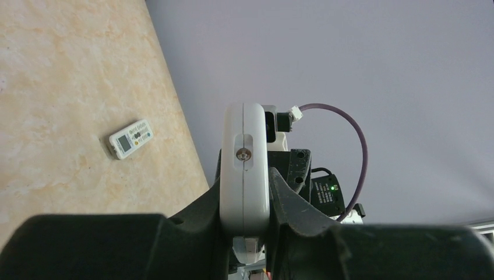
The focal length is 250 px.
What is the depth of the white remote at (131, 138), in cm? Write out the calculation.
Real size ≈ 5.0 cm
Opposite edges: (126, 127), (137, 149)
Apparent size = √((137 − 126)² + (149 − 127)²) = 25 px
Depth = focal length × real size / apparent size = 250 × 5.0 / 25 = 50.0 cm
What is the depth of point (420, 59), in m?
0.734
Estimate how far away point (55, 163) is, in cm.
36.9
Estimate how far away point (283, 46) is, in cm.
79.1
